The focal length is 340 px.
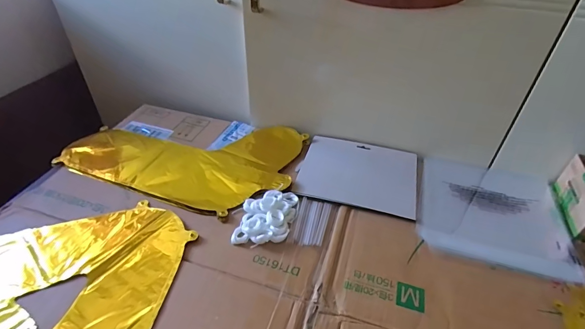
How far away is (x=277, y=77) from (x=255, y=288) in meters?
0.415

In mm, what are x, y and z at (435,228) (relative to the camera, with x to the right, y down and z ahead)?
(213, 95, 511)

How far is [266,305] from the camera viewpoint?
407mm

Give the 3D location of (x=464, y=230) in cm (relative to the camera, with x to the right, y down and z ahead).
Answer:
(25.8, 9.9, 51.4)

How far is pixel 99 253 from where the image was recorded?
1.481ft

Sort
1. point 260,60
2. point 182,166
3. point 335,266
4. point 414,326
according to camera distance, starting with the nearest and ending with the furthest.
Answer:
point 414,326 < point 335,266 < point 182,166 < point 260,60

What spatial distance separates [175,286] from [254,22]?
45.5cm

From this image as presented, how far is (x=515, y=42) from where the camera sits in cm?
60.8

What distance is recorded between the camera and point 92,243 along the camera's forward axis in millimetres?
461

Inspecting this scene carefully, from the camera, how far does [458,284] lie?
440 millimetres

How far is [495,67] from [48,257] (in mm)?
776

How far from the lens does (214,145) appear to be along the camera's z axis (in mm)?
644

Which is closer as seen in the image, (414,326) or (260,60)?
(414,326)

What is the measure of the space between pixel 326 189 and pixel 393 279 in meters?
0.177

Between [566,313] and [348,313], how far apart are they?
0.875ft

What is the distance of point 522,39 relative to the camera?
60.1 cm

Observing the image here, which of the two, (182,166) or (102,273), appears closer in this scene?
(102,273)

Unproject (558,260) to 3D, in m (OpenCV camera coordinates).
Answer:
(0.367, 0.132, 0.474)

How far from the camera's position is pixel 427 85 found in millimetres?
692

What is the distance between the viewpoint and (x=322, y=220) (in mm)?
512

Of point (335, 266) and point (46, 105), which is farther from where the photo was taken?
point (46, 105)

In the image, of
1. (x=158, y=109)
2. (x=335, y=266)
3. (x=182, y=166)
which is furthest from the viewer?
(x=158, y=109)

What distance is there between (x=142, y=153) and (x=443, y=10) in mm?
617
